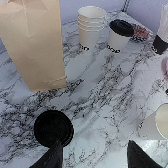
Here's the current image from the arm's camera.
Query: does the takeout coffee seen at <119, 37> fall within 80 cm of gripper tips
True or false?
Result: true
